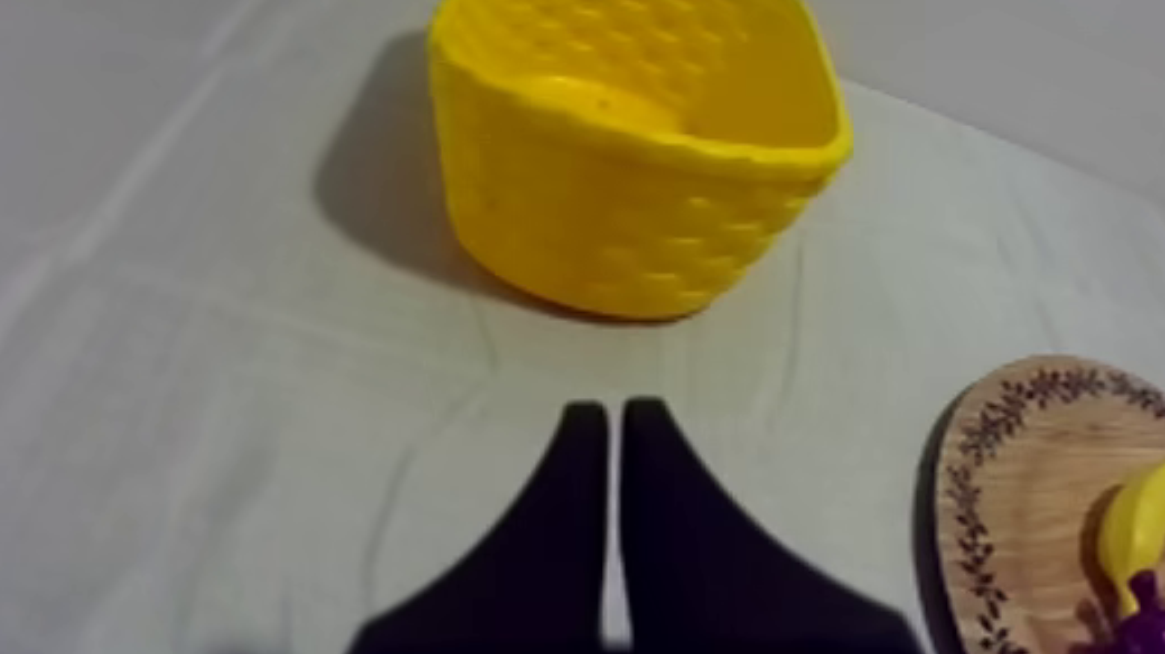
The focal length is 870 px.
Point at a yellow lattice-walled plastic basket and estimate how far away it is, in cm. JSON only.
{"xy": [583, 189], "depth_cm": 35.3}
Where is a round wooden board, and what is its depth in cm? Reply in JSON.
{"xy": [1060, 422], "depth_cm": 43.9}
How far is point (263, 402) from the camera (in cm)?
33.0
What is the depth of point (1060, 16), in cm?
64.2
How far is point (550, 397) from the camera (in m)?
0.376
